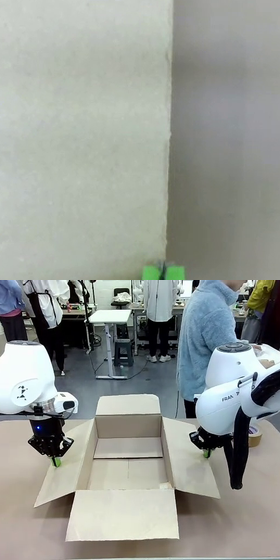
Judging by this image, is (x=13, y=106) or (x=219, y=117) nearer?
(x=13, y=106)

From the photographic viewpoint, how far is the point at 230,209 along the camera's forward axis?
0.725 ft

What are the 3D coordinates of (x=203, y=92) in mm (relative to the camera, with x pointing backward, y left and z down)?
(-216, -36, -27)

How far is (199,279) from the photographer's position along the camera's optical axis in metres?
0.225

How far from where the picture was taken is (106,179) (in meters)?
0.131

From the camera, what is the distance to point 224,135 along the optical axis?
217 millimetres

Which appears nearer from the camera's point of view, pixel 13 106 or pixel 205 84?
pixel 13 106

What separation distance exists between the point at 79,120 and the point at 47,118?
11 mm

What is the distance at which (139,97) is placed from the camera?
12.8 centimetres

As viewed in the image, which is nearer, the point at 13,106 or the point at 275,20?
the point at 13,106

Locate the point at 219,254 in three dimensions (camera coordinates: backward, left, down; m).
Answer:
(-0.223, -0.048, 0.068)

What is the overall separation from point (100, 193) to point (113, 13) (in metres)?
0.061

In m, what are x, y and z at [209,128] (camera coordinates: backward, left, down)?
(-0.217, -0.039, -0.007)

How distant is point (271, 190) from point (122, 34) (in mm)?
141

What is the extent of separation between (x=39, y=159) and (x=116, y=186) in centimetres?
2.8

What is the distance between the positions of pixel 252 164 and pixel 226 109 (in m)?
0.035

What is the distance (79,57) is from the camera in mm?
124

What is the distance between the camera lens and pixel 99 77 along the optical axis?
0.126 meters

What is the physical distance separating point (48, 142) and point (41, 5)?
0.045 m

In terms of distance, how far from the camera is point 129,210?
5.25 inches

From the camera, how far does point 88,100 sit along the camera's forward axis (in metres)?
0.126
